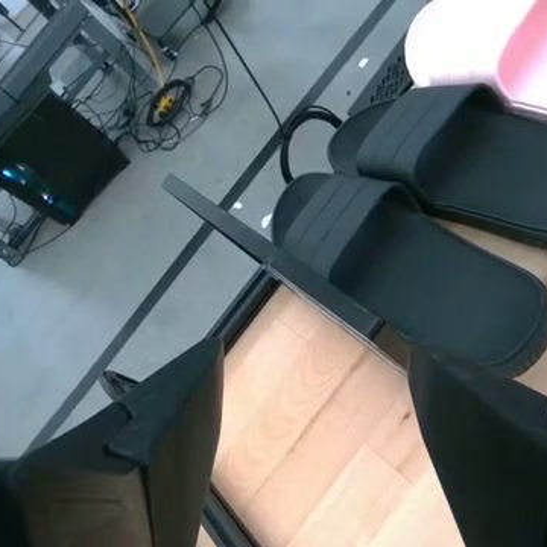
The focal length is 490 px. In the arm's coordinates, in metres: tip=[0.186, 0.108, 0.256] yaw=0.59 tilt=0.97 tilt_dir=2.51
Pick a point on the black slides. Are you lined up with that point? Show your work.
Black slides: at (424, 259)
Spot straight below the gripper: (487, 499)
Offset right in the image ~ -0.001 m
Offset up in the image ~ 0.144 m
Image right, in the arm's axes = (cos(yaw), sin(yaw)) = (cos(0.59), sin(0.59)) = (0.831, 0.556)
Image up, in the arm's axes = (-sin(yaw), cos(yaw)) = (-0.556, 0.831)
Move = offset right * image right + offset up * image up = -0.001 * (0.831, 0.556) + 0.144 * (-0.556, 0.831) = (-0.081, 0.119) m
Target = tip + move = (0.186, 0.108) + (-0.081, 0.119) = (0.105, 0.227) m
Length of the move = sqrt((-0.081)**2 + 0.119**2) = 0.144 m
Lined up (within 0.02 m)? 0.144 >= 0.02, so no
